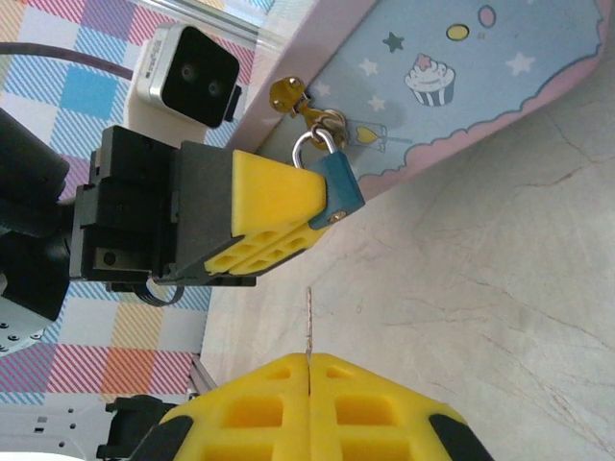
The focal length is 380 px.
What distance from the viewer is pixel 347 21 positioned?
125mm

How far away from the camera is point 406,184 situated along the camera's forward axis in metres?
0.26

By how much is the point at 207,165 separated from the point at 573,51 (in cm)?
13.0

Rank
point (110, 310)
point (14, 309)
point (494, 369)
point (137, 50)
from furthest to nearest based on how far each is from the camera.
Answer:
1. point (137, 50)
2. point (110, 310)
3. point (14, 309)
4. point (494, 369)

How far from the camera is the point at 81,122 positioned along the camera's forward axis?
0.73m

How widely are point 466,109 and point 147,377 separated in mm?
793

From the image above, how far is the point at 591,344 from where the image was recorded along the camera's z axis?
139 millimetres

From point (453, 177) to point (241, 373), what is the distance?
0.38 m

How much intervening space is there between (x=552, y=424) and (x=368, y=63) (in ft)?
0.51

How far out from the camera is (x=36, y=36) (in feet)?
2.33

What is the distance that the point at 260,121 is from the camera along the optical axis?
179mm

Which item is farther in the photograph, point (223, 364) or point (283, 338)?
point (223, 364)

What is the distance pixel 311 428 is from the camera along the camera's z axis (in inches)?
2.37

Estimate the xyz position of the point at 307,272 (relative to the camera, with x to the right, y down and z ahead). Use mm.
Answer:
(4, 40, 371)

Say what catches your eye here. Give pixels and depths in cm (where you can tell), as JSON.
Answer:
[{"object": "key", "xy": [308, 322]}, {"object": "small blue padlock", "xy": [339, 192], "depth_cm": 14.8}]

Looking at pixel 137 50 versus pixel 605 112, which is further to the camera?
pixel 137 50

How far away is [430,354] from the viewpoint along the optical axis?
208 millimetres

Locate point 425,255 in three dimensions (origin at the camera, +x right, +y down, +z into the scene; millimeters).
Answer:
(74, 15, 227)
